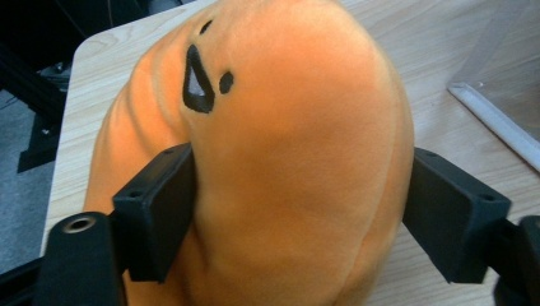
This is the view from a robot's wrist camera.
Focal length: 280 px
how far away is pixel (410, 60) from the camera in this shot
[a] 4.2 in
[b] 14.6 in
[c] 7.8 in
c
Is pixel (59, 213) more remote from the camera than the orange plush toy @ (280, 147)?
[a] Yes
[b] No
a
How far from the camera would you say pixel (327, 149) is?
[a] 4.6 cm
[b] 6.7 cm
b
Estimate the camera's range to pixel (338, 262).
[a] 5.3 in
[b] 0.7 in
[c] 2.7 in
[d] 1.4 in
c
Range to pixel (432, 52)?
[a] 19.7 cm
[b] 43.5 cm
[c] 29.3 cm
a
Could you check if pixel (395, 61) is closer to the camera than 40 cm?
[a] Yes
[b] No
a
